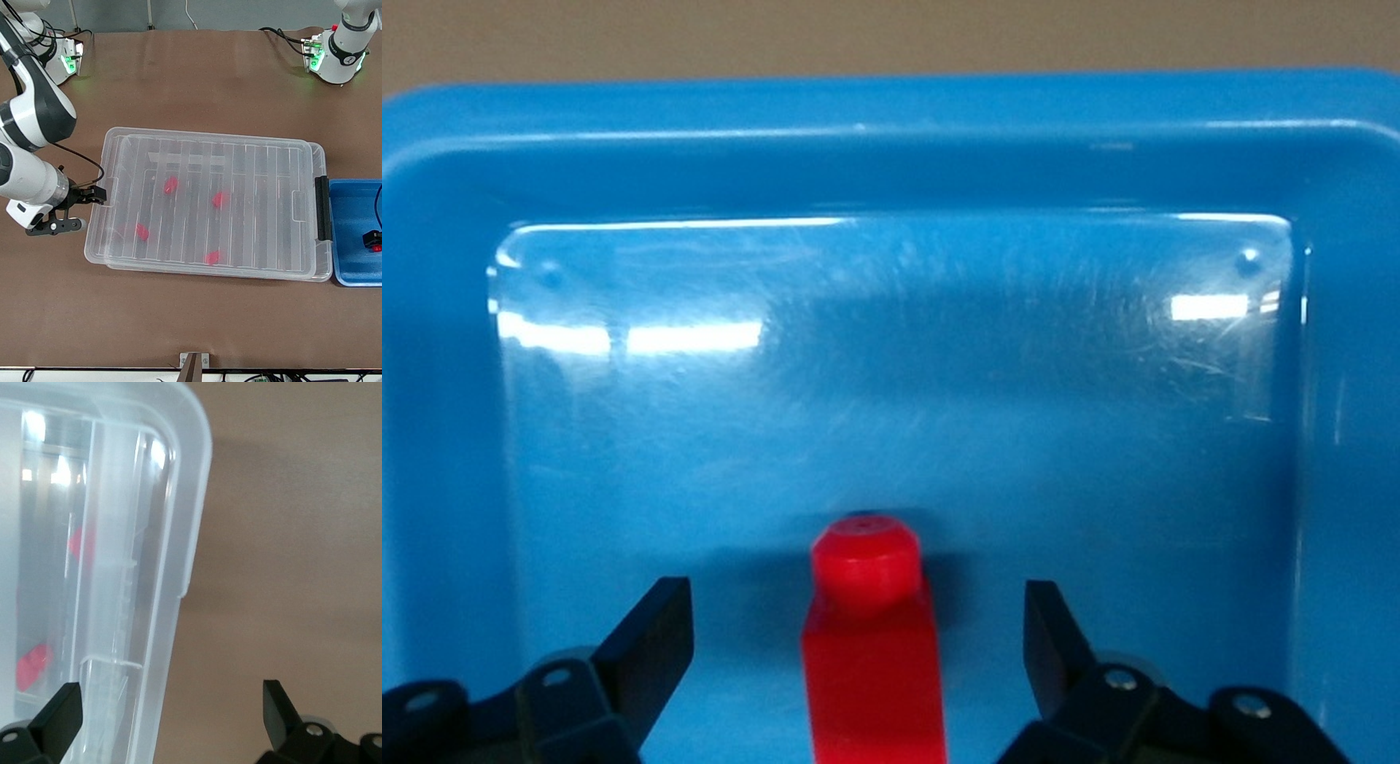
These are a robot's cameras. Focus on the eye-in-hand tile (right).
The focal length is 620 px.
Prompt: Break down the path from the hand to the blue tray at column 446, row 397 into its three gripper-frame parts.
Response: left 101mm / up 61mm / back 8mm

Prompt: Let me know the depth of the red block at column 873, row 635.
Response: 140mm

